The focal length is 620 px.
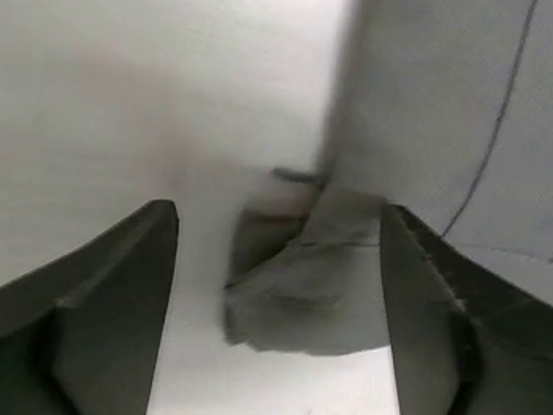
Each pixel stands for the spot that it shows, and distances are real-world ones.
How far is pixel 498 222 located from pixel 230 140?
0.296 feet

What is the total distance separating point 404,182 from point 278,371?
2.91 inches

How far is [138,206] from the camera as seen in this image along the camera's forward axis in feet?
0.514

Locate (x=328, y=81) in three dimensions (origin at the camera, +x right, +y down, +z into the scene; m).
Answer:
(0.013, -0.031, 0.152)

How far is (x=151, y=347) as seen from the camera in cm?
13.2

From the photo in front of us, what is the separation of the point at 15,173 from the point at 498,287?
0.352 ft

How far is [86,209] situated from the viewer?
154 mm

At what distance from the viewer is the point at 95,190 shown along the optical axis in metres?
0.151

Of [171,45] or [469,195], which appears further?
[469,195]

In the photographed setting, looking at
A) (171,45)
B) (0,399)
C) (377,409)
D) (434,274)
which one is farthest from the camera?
(377,409)

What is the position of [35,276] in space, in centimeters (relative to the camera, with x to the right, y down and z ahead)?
(-3.8, 1.1, 10.0)

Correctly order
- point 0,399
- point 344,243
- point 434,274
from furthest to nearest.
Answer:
point 344,243 → point 434,274 → point 0,399

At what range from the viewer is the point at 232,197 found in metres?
0.163

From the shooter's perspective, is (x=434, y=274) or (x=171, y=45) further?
(x=171, y=45)

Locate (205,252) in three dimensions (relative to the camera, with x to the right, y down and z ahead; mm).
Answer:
(-19, 12, 170)

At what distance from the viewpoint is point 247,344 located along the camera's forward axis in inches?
7.56

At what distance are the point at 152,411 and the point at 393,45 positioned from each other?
12.9cm

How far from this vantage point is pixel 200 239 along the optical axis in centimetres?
16.7

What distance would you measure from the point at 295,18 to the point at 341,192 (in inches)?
1.95

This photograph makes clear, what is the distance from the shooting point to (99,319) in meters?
0.098

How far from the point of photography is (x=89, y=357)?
95 mm

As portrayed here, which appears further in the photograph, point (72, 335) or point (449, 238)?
point (449, 238)
